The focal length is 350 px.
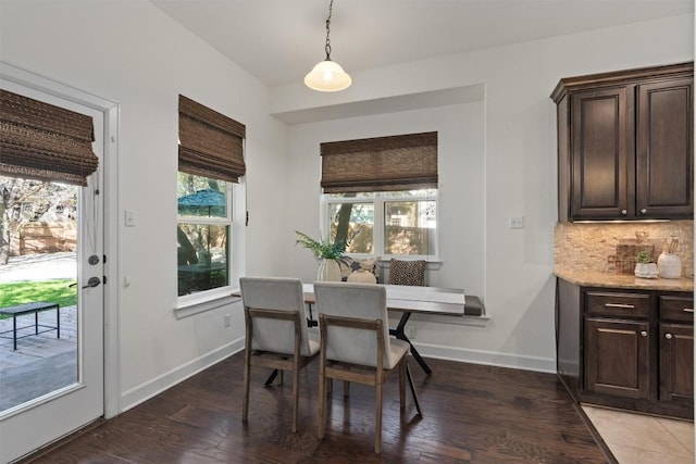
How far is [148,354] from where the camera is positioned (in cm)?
263

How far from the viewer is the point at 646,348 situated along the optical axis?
2.33 m

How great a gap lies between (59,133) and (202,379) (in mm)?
2097

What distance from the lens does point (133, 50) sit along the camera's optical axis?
2.50 metres

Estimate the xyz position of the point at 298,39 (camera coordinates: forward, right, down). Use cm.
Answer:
(308, -44, -171)

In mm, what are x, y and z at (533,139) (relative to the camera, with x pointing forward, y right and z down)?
(3119, 1671, -833)

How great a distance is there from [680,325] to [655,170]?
1.10 meters

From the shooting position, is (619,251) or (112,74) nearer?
(112,74)

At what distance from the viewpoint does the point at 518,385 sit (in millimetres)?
2828

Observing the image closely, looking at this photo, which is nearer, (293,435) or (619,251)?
(293,435)

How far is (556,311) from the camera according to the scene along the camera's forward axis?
3061 mm

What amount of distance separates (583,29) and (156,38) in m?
3.49

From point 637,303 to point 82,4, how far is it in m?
4.12

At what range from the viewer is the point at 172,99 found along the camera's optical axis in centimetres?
283

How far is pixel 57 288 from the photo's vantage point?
83.7 inches

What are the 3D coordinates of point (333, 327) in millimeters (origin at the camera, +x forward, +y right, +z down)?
(2102, -89, 581)

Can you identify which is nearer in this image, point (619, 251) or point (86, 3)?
point (86, 3)

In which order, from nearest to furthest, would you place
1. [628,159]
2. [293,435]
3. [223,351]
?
[293,435]
[628,159]
[223,351]

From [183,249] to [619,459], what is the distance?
3388 millimetres

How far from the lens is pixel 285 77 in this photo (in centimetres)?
384

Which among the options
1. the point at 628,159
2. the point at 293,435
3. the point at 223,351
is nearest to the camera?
the point at 293,435

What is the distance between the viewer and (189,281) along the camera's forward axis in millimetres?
3191

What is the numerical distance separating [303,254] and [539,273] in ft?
8.56
